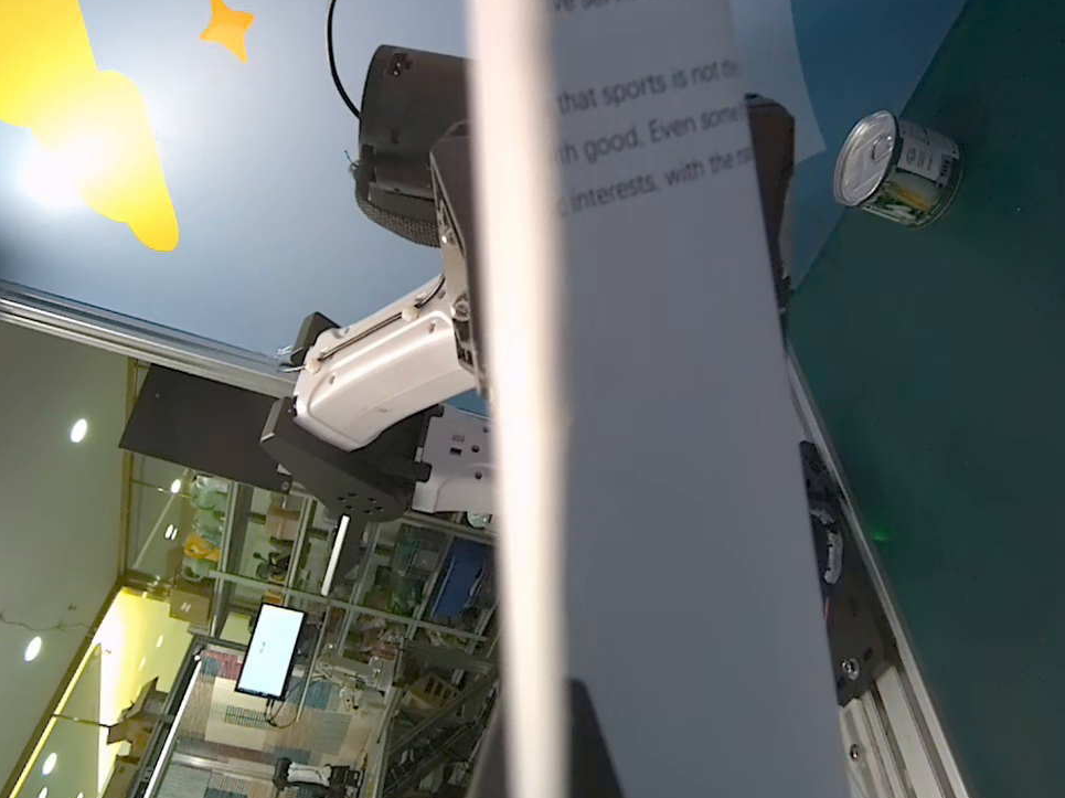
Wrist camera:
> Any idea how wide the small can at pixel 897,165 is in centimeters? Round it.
9 centimetres.
